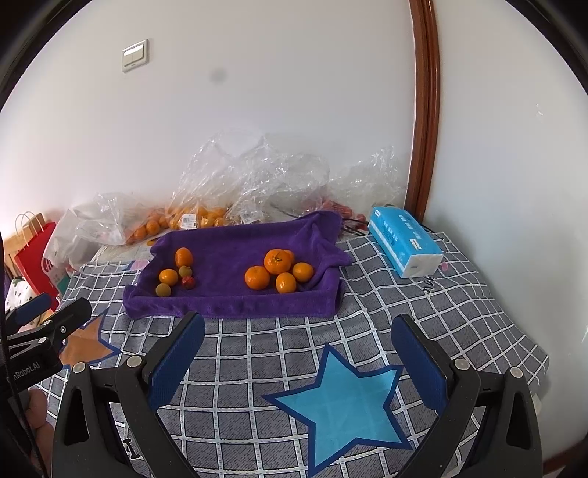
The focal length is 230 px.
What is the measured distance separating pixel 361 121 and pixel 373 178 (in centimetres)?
16.9

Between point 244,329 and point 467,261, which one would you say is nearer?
point 244,329

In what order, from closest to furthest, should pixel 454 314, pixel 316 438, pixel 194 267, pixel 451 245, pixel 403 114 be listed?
pixel 316 438 → pixel 454 314 → pixel 194 267 → pixel 451 245 → pixel 403 114

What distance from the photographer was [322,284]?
341 mm

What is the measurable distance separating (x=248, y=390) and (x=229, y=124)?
1.836 ft

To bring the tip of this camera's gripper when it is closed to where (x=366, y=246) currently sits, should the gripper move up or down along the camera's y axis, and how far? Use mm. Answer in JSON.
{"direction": "up", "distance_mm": 44}

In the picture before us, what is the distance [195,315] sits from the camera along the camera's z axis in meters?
0.099

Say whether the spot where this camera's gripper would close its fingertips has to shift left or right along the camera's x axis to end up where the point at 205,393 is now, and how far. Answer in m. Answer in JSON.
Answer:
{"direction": "left", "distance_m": 0.111}

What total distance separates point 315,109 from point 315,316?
48.3 cm

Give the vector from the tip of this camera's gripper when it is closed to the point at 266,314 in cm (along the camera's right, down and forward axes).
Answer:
(-4.6, 5.4, 18.5)

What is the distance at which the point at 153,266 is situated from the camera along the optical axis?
355mm

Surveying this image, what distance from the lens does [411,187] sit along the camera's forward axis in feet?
2.027

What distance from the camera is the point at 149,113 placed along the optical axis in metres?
0.423

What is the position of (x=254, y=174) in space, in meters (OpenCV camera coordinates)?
(-0.098, -0.169, 0.473)

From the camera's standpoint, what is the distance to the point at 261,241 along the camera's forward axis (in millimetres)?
466

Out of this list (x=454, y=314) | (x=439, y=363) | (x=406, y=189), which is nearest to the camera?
(x=439, y=363)

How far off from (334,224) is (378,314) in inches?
9.08

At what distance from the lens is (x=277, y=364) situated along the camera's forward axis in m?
0.256

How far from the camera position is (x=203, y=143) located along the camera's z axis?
0.504 meters

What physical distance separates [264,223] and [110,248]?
45.4 cm

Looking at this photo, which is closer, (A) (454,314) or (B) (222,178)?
(A) (454,314)

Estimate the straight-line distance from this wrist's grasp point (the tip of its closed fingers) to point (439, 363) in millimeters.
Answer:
83

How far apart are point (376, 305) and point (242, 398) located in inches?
8.98

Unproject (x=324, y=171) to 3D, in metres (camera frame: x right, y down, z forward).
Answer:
(0.050, -0.154, 0.420)

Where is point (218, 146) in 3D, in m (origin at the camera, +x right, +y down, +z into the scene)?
(-0.172, -0.223, 0.429)

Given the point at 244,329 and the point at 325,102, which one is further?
the point at 325,102

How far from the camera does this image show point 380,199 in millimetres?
552
